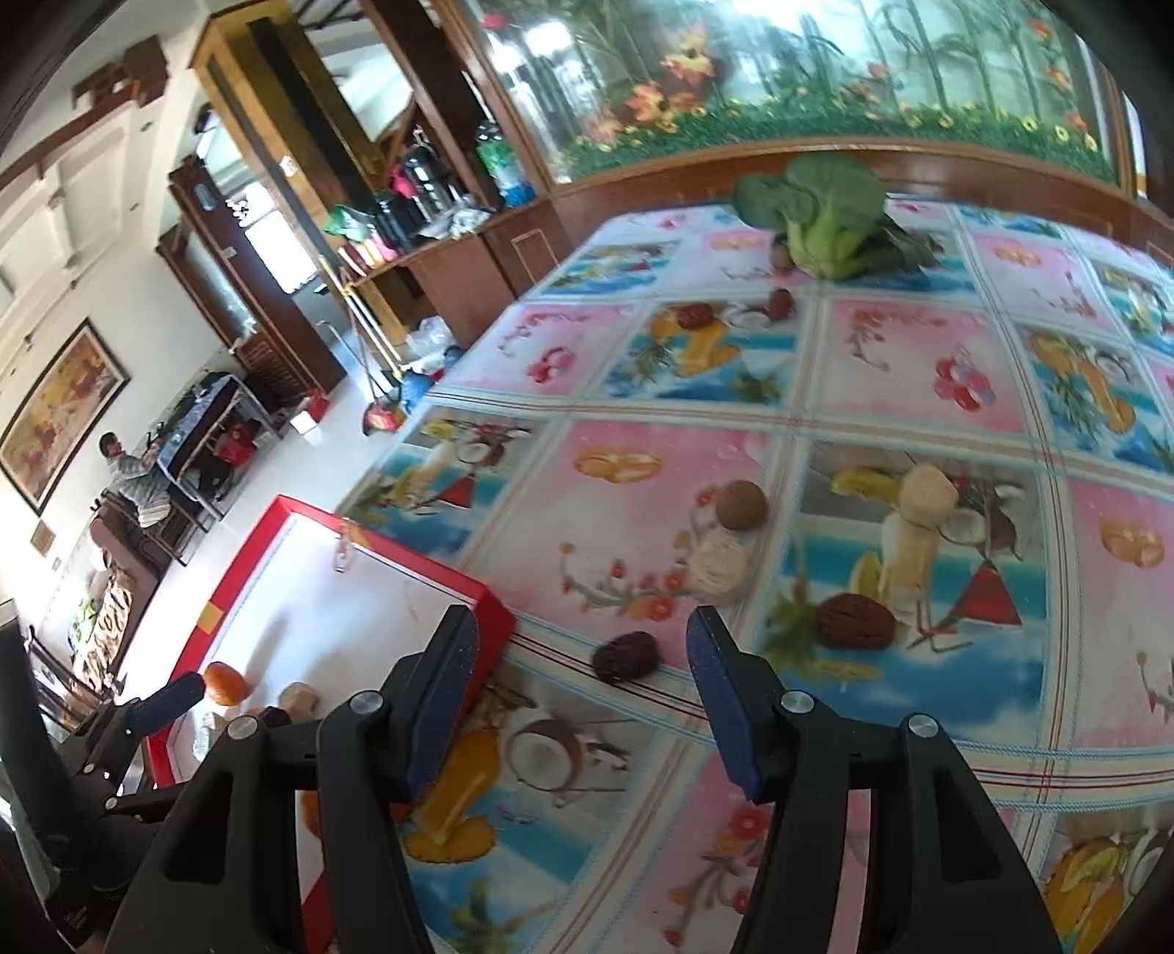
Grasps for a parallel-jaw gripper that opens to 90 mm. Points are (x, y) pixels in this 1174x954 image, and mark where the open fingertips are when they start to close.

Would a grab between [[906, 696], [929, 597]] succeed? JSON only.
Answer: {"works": false, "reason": "misses"}

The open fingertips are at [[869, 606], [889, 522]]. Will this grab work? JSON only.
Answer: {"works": false, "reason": "finger_hits_object"}

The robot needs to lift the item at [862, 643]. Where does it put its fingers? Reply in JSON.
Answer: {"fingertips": [[839, 677], [867, 581]]}

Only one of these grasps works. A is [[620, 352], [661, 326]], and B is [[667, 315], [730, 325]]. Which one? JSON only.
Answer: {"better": "B", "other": "misses"}

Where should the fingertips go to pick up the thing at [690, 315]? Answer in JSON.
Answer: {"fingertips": [[677, 305], [718, 335]]}

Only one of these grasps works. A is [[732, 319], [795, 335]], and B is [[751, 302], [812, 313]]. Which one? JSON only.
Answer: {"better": "B", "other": "misses"}

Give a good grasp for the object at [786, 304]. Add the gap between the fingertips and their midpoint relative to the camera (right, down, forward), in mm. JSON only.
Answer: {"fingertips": [[754, 310], [807, 305]], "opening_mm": 39, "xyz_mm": [140, -133, 277]}

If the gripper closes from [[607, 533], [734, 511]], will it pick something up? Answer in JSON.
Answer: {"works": false, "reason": "finger_hits_object"}

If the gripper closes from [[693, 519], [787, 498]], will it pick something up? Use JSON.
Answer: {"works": true}

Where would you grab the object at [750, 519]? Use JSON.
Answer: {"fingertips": [[682, 525], [801, 503]]}

